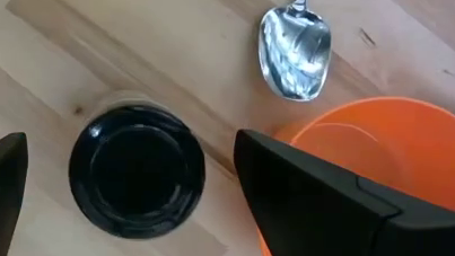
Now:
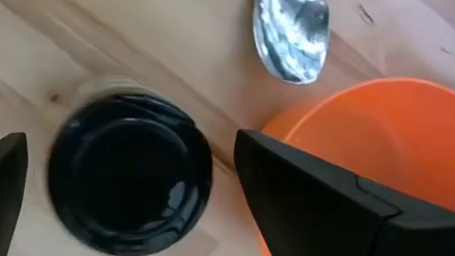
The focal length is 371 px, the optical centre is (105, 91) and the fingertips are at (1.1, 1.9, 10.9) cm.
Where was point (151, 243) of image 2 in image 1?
[153, 228]
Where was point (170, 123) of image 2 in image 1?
[170, 129]
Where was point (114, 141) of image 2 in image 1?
[123, 144]
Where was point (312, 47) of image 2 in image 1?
[311, 68]
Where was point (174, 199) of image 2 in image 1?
[173, 194]
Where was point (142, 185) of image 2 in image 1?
[145, 180]
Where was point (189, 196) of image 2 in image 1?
[184, 192]
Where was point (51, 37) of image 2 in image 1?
[77, 58]
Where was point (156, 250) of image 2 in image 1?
[156, 235]
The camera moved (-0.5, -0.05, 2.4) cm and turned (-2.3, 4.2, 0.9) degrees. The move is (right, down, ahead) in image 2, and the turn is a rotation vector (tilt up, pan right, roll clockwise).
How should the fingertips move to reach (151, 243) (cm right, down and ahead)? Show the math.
Match in image 1: (153, 228)
Lens distortion: small
Corrected for the turn = (153, 228) rotated by (2.3, -4.2, -0.9) degrees = (127, 210)
Disparity in y = 210 − 243 = -33 px
Pixels from centre = 210 − 91 = 119 px
Depth = (focal length × move down − pixels from centre × move ahead) / disparity = (371 × (-0.05) − 119 × 2.4) / (-33) = (-18.55 − 285.6) / (-33) = -304.15 / (-33) = 9.2 cm
Right of the camera = (x − centre x) × depth / focal length = (151 − 105) × 9.2 / 371 = 1.1 cm
Down from the camera = (y − centre y) × depth / focal length = (243 − 91) × 9.2 / 371 = 3.8 cm
Offset = (right, down, depth) − fingertips = (1.1, 3.8, 9.2) − (1.1, 1.9, 10.9) = (0.0, 1.9, -1.7) cm
Between the fingers? maybe
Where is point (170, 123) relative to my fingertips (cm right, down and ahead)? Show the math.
Match in image 1: (170, 129)
Lens distortion: small
Corrected for the turn = (170, 129) rotated by (2.3, -4.2, -0.9) degrees = (143, 113)
Disparity in x = 143 − 170 = -27 px
Pixels from centre = 143 − 105 = 38 px
Depth = (focal length × move right − pixels from centre × move ahead) / disparity = (371 × (-0.5) − 38 × 2.4) / (-27) = (-185.5 − 91.2) / (-27) = -276.7 / (-27) = 10.2 cm
Right of the camera = (x − centre x) × depth / focal length = (170 − 105) × 10.2 / 371 = 1.8 cm
Down from the camera = (y − centre y) × depth / focal length = (123 − 91) × 10.2 / 371 = 0.9 cm
Offset = (right, down, depth) − fingertips = (1.8, 0.9, 10.2) − (1.1, 1.9, 10.9) = (0.7, -1.0, -0.7) cm
Between the fingers? maybe
